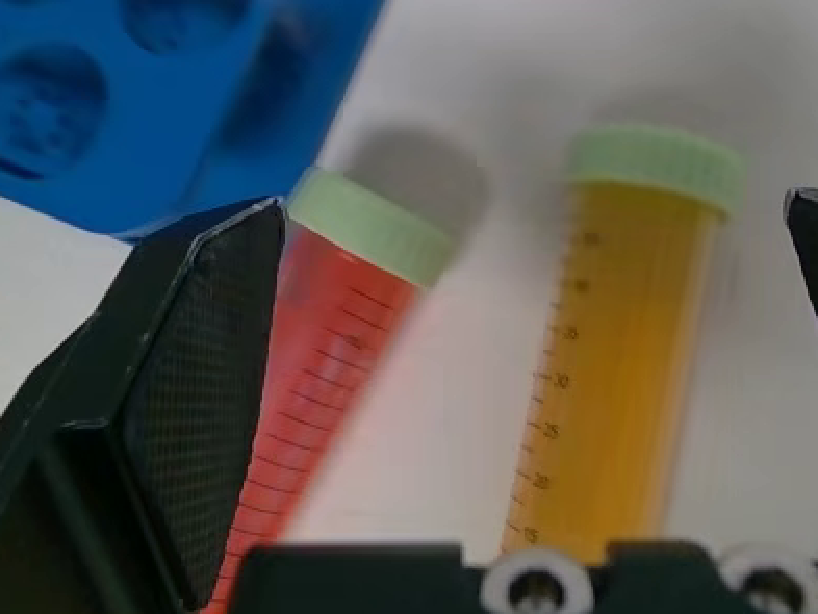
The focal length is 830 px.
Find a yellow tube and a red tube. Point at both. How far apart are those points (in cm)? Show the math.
Yellow tube: at (619, 334), depth ≈ 15.0 cm
Red tube: at (329, 325), depth ≈ 16.0 cm
Difference in the image plane ≈ 5.4 cm
Depth difference = 16.0 - 15.0 = 1.0 cm
Straight-line distance = √(difference in the image plane² + depth difference²) = √(5.4² + 1.0²) = 5.5 cm
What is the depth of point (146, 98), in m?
0.15
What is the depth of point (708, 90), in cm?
17.8
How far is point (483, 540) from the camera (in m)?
0.17
